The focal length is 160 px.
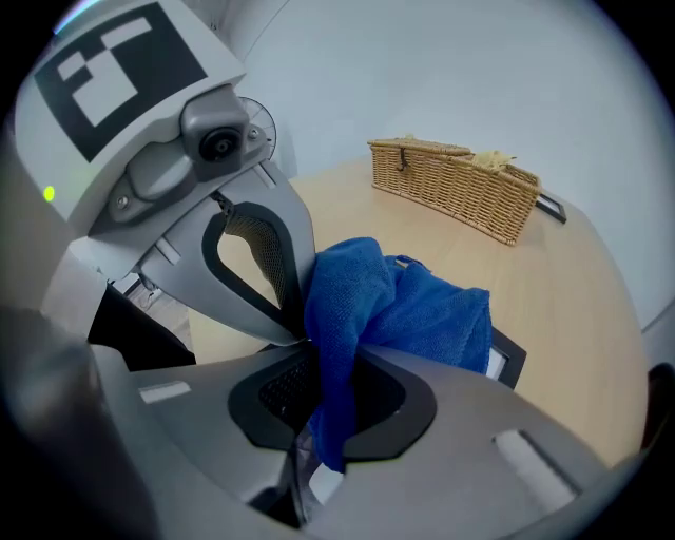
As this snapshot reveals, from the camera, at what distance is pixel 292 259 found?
0.311 feet

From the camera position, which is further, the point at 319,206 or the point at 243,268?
the point at 319,206

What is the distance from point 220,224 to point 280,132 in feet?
6.43

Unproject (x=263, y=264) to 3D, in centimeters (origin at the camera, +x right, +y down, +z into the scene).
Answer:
(-5.3, -0.1, 11.0)

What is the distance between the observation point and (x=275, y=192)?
8.5cm

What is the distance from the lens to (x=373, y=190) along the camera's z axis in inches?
12.94

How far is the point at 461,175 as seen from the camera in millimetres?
175

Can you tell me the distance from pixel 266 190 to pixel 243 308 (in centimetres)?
6.6

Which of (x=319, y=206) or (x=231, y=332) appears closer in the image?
(x=231, y=332)

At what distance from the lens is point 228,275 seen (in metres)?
0.07

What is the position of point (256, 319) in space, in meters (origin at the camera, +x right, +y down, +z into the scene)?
(-0.044, 0.029, 0.081)

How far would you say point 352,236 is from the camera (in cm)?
21.9

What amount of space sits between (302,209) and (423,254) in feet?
0.49

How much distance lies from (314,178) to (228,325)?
1.634 feet

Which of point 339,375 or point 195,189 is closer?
point 195,189

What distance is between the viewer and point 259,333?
83mm

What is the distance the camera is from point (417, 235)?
7.88 inches
